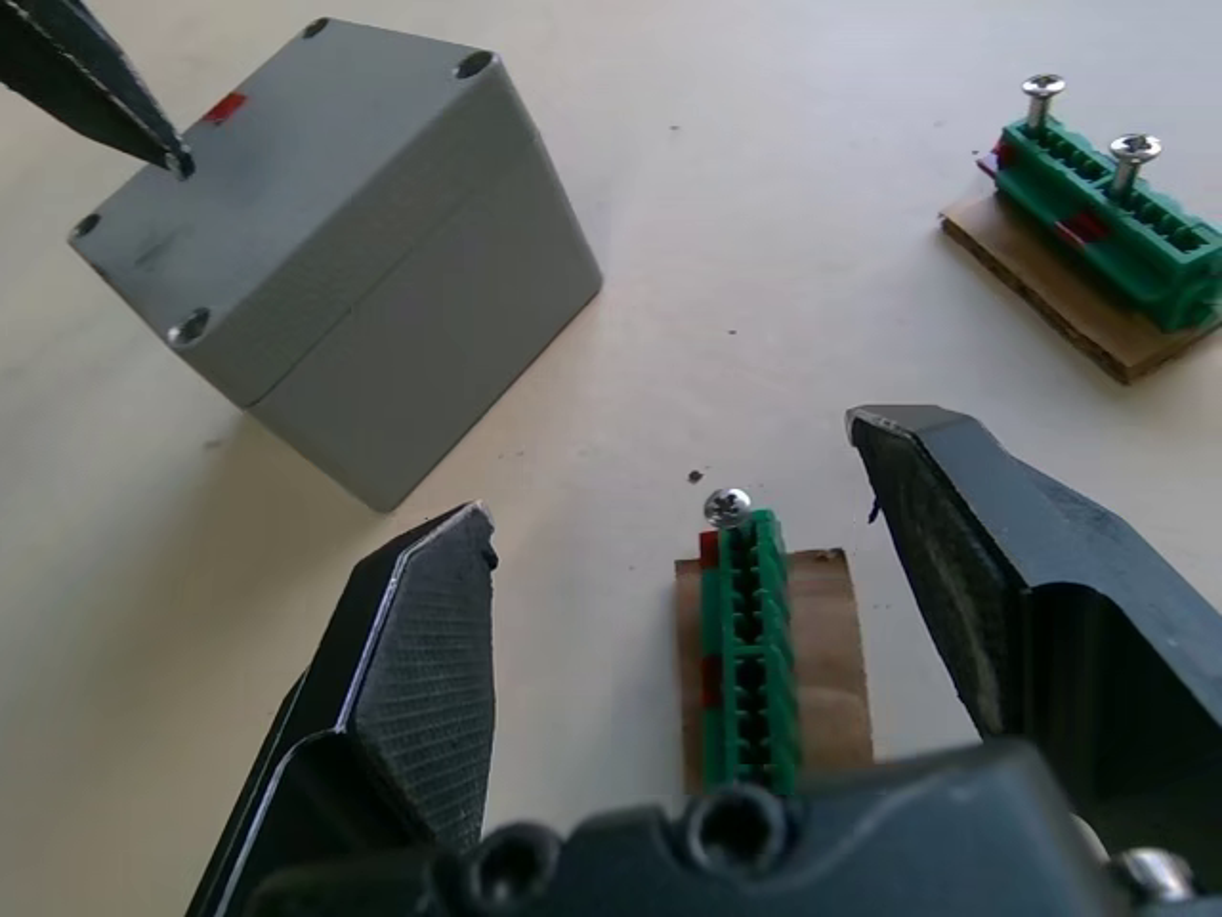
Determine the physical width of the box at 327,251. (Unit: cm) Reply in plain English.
The box at 327,251 is approximately 7.7 centimetres in width.
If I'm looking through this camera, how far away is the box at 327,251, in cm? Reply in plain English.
From the lens, the box at 327,251 is about 13.1 centimetres away.
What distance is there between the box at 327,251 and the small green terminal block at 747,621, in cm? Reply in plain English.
The segment joining the box at 327,251 and the small green terminal block at 747,621 has a length of 9.5 centimetres.
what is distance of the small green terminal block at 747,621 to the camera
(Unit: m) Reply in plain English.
Along the camera's viewing axis, the small green terminal block at 747,621 is 0.113 metres out.
